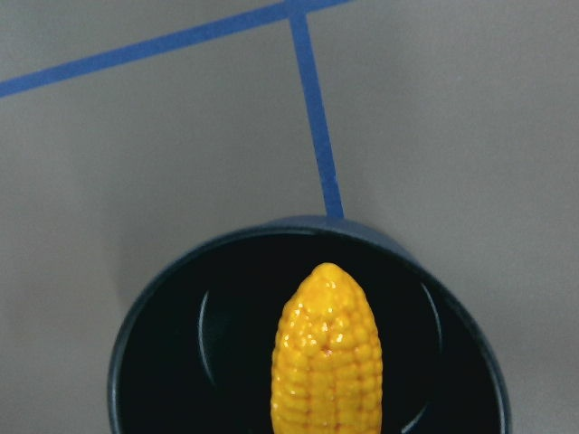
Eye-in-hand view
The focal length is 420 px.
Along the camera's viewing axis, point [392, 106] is 23.9 centimeters out.
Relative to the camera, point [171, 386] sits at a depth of 23.4 centimeters.
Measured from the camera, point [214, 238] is 26.4 centimeters away.
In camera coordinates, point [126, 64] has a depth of 26.1 centimeters.
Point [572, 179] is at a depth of 22.9 centimeters.
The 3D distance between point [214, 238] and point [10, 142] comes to 15.5 centimeters.
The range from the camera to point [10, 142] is 28.0 centimeters.
